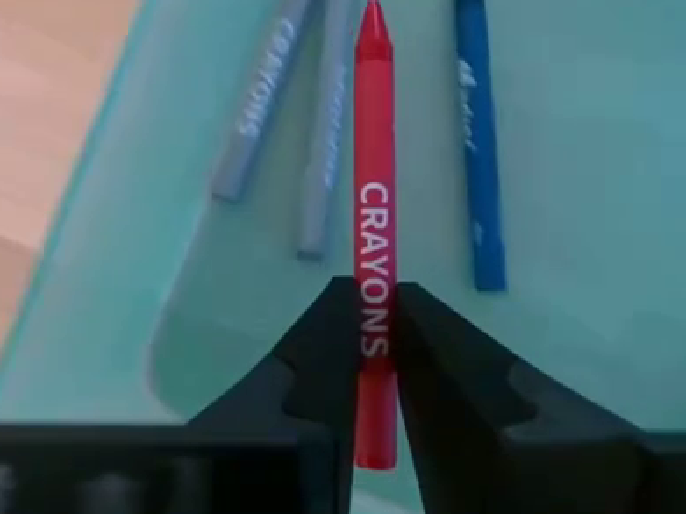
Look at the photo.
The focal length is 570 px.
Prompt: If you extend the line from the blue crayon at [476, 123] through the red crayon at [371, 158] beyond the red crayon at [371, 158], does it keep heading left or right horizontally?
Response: Left.

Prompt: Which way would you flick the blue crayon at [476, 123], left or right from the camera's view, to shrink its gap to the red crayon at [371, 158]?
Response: Left.

